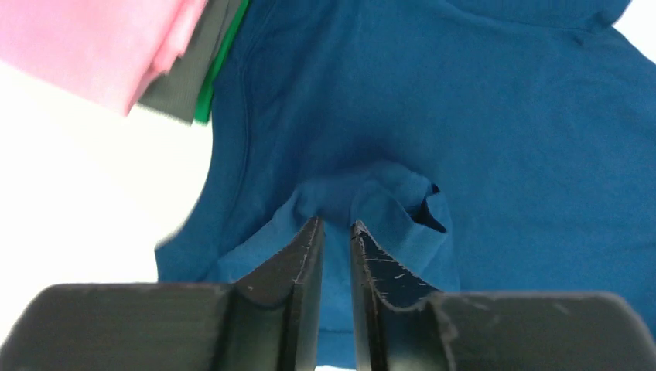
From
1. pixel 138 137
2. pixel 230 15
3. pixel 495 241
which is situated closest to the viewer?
pixel 230 15

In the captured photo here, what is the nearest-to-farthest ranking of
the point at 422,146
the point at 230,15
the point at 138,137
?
1. the point at 230,15
2. the point at 138,137
3. the point at 422,146

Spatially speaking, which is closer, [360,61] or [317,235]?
[317,235]

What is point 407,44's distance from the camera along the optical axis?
0.234 meters

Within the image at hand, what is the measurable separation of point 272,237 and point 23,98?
182 millimetres

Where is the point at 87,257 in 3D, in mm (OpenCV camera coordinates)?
(-180, 53, 242)

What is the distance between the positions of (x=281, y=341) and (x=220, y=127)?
20.1cm

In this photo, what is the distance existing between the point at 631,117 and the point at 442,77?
17.1 cm

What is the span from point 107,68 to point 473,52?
0.744ft

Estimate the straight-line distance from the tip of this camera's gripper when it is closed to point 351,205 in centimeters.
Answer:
7.8

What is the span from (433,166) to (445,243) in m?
0.062

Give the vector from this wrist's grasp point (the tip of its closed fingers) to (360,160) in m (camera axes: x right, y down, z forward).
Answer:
(0.020, -0.038, 0.101)

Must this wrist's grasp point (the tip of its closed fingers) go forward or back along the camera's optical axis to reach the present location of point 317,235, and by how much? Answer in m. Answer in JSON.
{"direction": "back", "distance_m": 0.027}

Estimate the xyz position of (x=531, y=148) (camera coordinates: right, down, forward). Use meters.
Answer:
(0.159, -0.030, 0.268)

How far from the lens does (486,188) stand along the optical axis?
272 mm

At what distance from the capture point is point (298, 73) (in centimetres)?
22.8

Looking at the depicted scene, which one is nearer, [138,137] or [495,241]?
[138,137]

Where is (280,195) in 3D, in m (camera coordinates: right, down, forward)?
(-0.039, 0.007, 0.249)

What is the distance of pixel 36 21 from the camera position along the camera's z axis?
5.01 inches

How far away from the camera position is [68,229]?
0.235m

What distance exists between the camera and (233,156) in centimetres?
23.6

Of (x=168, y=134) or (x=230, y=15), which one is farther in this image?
(x=168, y=134)

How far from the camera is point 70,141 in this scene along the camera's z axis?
0.221 metres

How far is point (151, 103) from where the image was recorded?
6.99 inches

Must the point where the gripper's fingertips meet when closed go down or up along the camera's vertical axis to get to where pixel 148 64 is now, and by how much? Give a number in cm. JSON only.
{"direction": "up", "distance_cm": 7.2}

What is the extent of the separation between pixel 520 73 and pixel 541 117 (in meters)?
0.040

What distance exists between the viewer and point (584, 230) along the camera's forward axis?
0.298 metres
